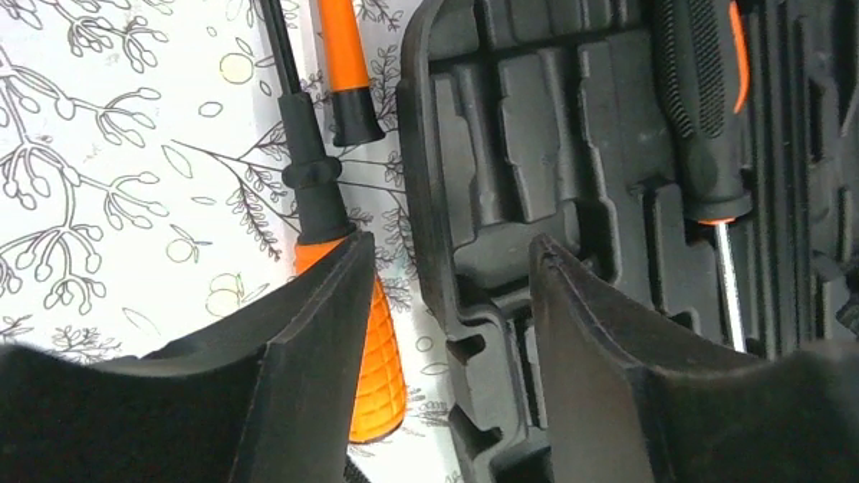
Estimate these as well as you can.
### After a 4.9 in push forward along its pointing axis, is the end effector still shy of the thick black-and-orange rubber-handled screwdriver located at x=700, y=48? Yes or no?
No

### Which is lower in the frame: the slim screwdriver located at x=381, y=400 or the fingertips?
The slim screwdriver located at x=381, y=400

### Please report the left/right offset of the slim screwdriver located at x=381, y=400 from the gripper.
Left: 0.020 m

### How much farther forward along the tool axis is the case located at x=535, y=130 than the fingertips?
0.039 m

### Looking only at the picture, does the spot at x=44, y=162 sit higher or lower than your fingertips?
Higher

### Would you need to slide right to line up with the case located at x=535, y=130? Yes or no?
Yes

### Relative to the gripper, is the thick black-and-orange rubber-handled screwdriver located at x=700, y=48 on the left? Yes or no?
No

